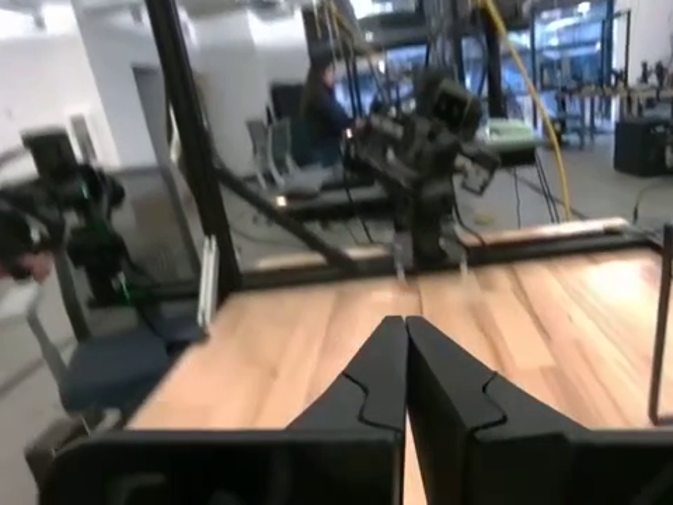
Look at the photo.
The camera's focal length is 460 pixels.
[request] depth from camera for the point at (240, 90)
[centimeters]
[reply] The camera is 435.8 centimeters from the point at (240, 90).
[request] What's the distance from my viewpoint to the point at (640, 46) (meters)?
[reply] 4.015 meters or so.
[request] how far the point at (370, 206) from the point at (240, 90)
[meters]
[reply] Looks like 3.605 meters.
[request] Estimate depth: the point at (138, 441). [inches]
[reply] Around 1.4 inches.
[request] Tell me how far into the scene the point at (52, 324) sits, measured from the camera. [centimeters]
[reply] It's roughly 155.8 centimeters from the lens.
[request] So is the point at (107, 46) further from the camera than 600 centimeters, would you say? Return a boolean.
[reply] False
